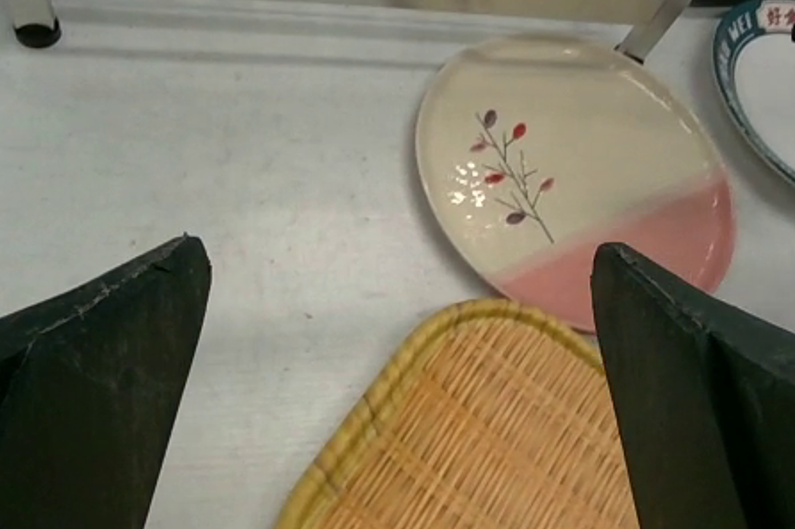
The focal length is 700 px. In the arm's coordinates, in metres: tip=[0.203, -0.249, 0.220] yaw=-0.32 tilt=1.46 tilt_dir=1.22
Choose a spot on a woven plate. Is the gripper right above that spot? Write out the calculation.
Woven plate: pixel (471, 474)
Spot straight below the gripper: (275, 448)
Offset right in the image ≈ 0.090 m
Offset up in the image ≈ -0.008 m
Image right, in the arm's axes = (cos(yaw), sin(yaw)) = (cos(-0.32), sin(-0.32)) = (0.949, -0.315)
Image up, in the arm's axes = (-sin(yaw), cos(yaw)) = (0.315, 0.949)
Move = offset right × image right + offset up × image up = 0.090 × (0.949, -0.315) + (-0.008) × (0.315, 0.949) = (0.083, -0.036) m
New position = tip + move = (0.203, -0.249) + (0.083, -0.036) = (0.286, -0.285) m
Length of the move = √(0.083² + (-0.036)²) = 0.090 m
Lined up (within 0.02 m)? 0.090 ≥ 0.02, so no
